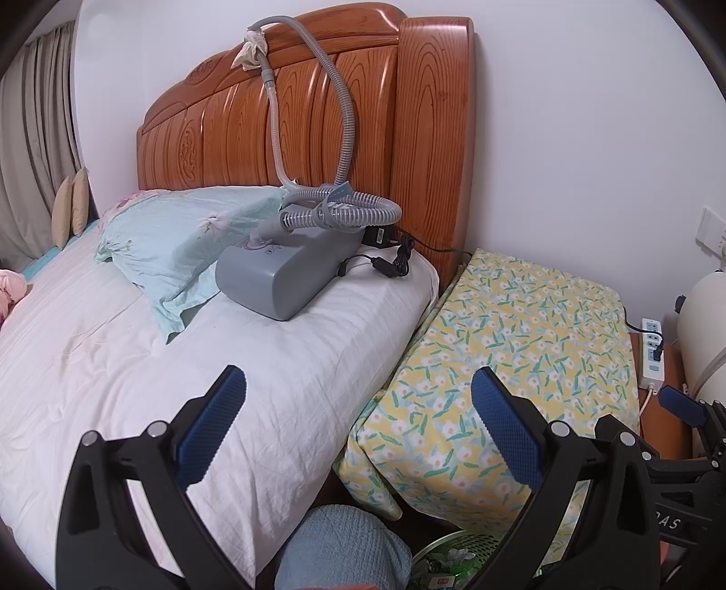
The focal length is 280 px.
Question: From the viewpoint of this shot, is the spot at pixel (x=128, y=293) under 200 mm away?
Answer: no

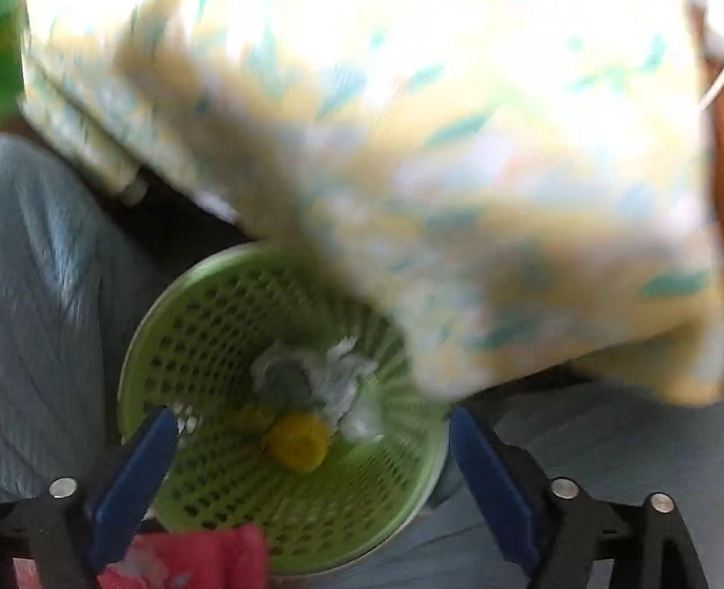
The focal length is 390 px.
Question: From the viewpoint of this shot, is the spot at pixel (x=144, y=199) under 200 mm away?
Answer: no

